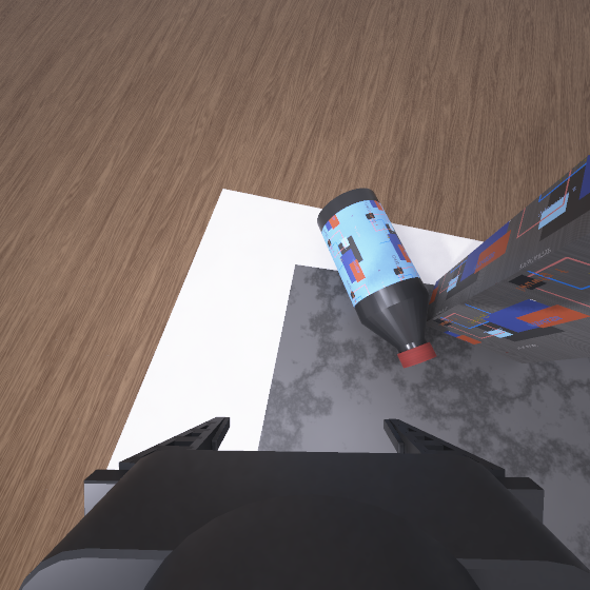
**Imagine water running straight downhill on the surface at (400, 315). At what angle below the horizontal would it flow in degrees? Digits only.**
34

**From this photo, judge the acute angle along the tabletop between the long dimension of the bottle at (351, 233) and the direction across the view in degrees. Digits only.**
70

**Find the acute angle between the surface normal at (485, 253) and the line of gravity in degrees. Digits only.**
90

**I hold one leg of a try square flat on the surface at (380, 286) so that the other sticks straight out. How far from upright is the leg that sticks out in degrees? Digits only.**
22

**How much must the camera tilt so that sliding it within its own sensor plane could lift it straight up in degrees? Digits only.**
72

